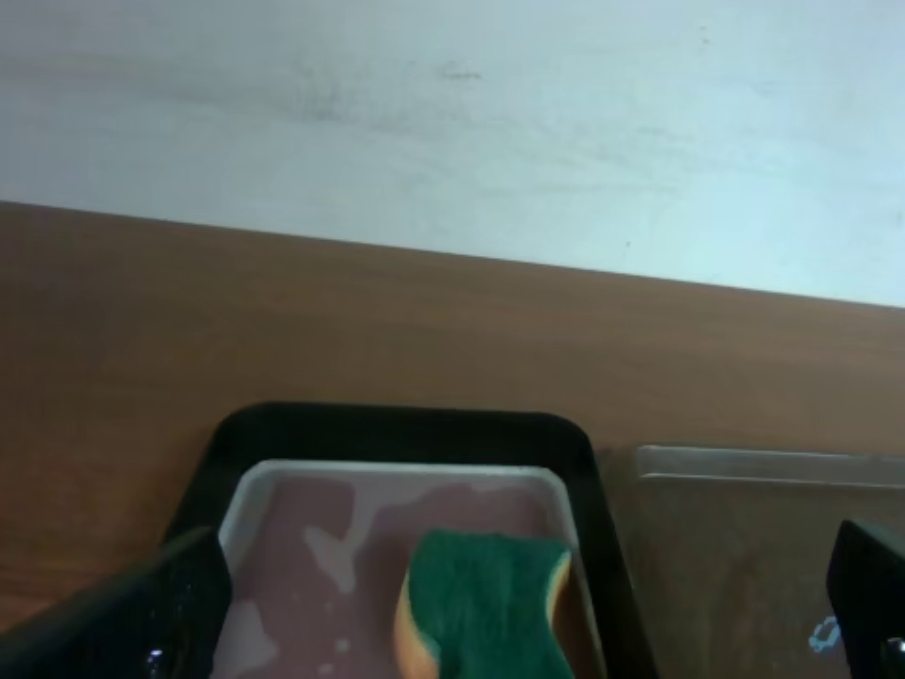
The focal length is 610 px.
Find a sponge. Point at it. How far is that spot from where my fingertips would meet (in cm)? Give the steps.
Where the fingertips would meet: pixel (529, 557), depth ≈ 9.5 cm
Sponge: pixel (483, 585), depth ≈ 25.1 cm
Forward = object depth − fingertip depth = 25.1 − 9.5 = 15.6 cm
Right of the fingertips ≈ -2.0 cm
Down from the fingertips ≈ 6.7 cm
Straight-line distance = √(forward² + right² + down²) = √(15.6² + (-2.0)² + 6.7²) = 17.1 cm
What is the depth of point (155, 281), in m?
0.488
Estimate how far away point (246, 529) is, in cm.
29.2
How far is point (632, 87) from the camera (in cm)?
55.0
